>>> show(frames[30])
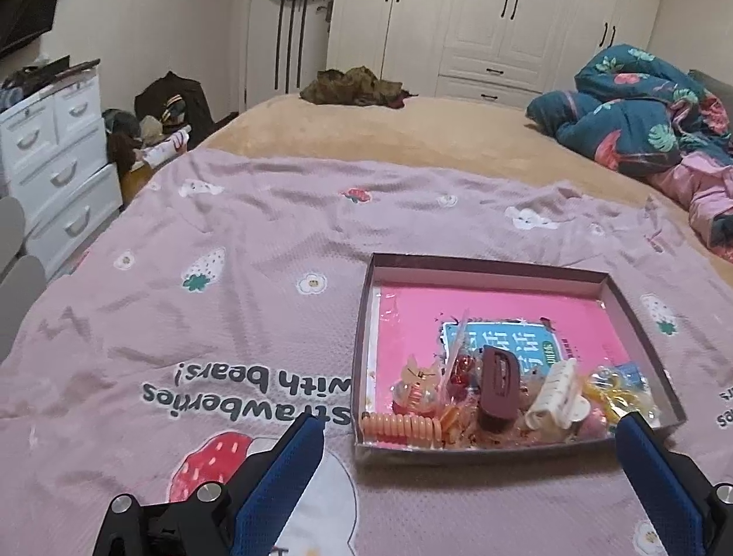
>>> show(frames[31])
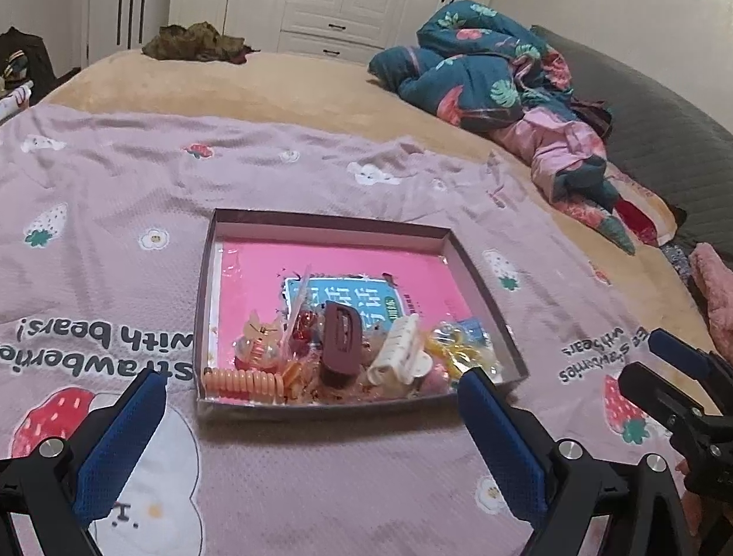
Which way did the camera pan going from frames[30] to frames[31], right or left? right
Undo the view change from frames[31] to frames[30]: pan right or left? right
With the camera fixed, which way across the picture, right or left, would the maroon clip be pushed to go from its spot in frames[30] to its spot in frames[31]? left
